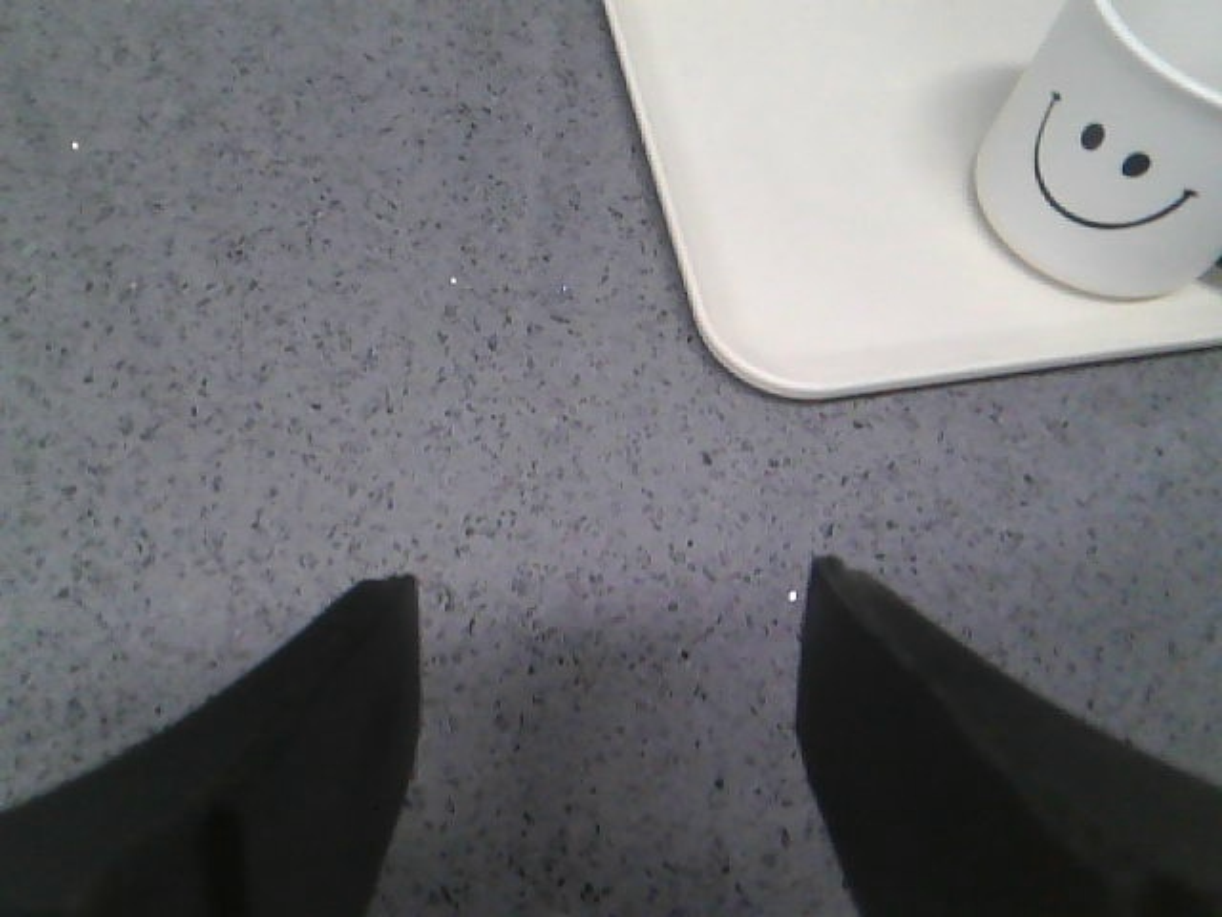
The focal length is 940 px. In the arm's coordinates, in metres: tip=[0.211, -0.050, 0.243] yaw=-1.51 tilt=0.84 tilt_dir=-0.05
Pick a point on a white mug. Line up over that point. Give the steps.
White mug: pixel (1100, 153)
Going straight down, the gripper lands at: (526, 794)
Error right in the picture ~ 0.152 m
Error up in the picture ~ 0.174 m
Picture right, in the arm's axes = (cos(yaw), sin(yaw)) = (cos(-1.51), sin(-1.51)) = (0.061, -0.998)
Picture up, in the arm's axes = (-sin(yaw), cos(yaw)) = (0.998, 0.061)
Move = error right * picture right + error up * picture up = 0.152 * (0.061, -0.998) + 0.174 * (0.998, 0.061) = (0.183, -0.141) m
New position = tip + move = (0.211, -0.050) + (0.183, -0.141) = (0.394, -0.191) m
Distance to move = sqrt(0.183**2 + (-0.141)**2) = 0.231 m
Lined up before the move (within 0.02 m)? 0.231 >= 0.02, so no
